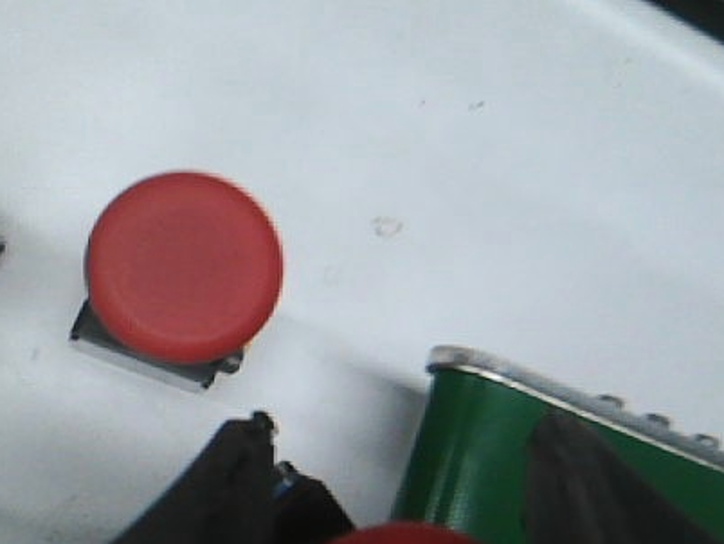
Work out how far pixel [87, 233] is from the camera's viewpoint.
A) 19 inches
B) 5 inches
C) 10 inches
C
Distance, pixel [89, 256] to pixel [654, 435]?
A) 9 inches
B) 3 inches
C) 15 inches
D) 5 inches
D
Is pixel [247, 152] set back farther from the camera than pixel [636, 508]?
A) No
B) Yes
B
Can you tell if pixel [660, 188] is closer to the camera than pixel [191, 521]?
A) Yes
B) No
B
